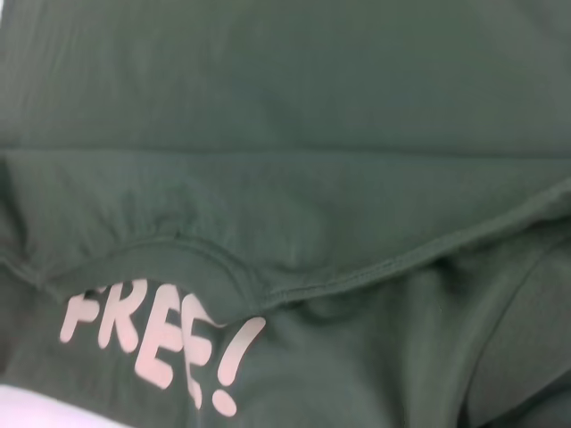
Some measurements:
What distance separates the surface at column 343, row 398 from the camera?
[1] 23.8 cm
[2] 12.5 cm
1
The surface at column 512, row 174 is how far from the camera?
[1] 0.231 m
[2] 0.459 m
1
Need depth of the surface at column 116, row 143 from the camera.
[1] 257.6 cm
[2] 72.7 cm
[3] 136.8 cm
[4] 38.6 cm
4
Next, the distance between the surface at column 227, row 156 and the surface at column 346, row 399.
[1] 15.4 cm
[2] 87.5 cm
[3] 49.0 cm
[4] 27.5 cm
1
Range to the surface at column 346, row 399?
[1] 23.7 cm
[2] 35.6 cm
1
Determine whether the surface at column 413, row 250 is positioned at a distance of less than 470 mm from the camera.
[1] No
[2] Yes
2
